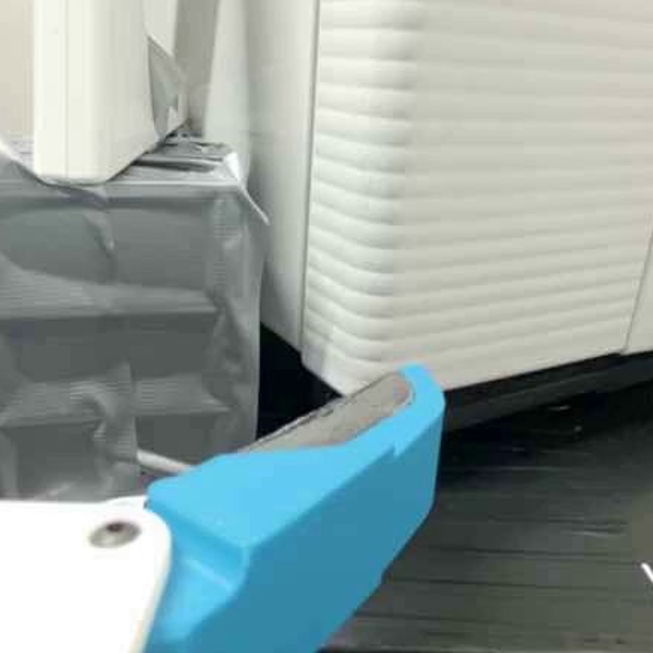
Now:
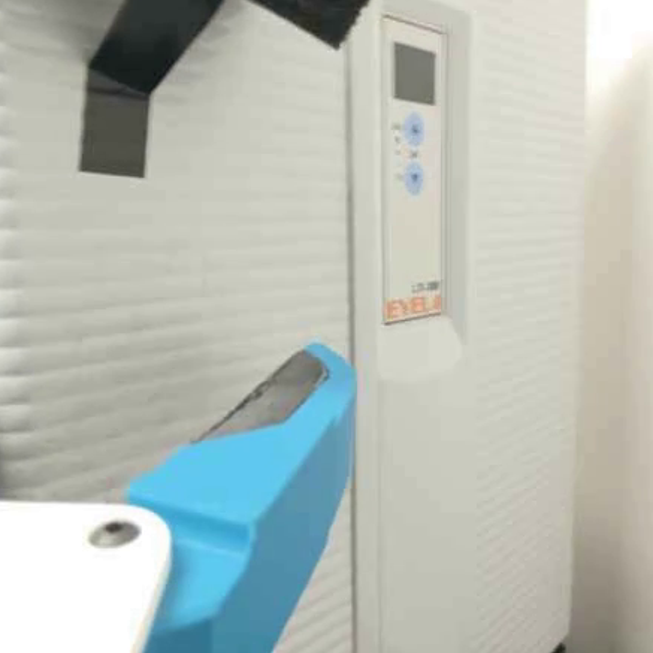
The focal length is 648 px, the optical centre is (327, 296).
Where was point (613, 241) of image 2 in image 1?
out of view
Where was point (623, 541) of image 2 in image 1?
out of view
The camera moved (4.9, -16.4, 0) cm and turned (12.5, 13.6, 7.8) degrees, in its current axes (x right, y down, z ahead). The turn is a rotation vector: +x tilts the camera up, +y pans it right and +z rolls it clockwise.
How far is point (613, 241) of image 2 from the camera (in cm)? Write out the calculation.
Same point in image 1: out of view, so can't triangulate
Depth ≈ 42.8 cm
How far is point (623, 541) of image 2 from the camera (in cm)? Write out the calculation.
Same point in image 1: out of view, so can't triangulate
Depth ≈ 44.4 cm
